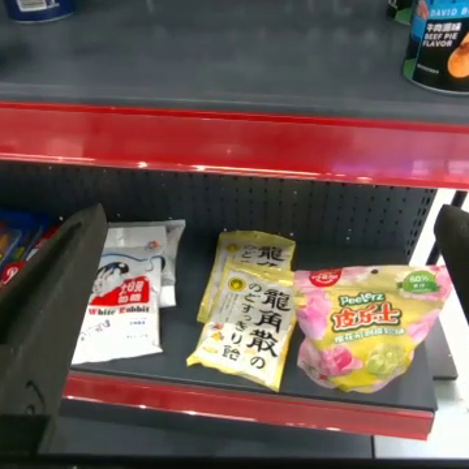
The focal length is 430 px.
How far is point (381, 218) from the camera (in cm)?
72.1
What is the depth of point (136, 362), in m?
0.61
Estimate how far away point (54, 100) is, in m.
0.29
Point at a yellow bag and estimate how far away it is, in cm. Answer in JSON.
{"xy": [250, 326], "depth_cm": 62.2}
